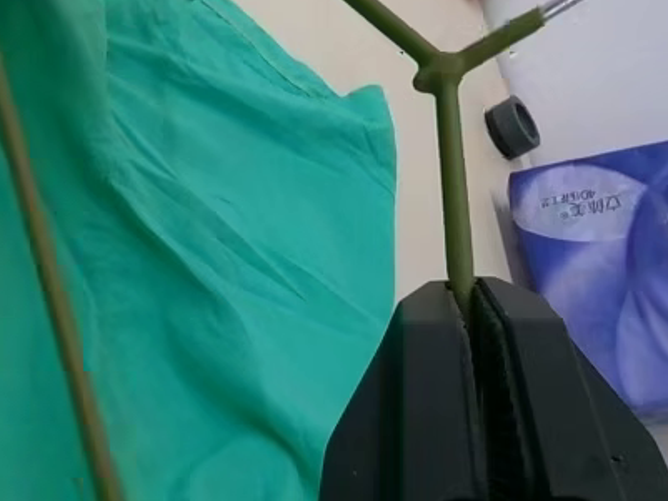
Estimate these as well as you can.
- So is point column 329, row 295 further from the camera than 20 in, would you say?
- no
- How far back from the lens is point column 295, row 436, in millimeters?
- 281 mm
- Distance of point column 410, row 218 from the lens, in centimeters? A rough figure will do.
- 47 cm
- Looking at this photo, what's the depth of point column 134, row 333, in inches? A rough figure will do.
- 10 in
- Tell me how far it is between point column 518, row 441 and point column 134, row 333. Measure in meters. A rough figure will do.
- 0.21 m
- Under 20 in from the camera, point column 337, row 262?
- yes
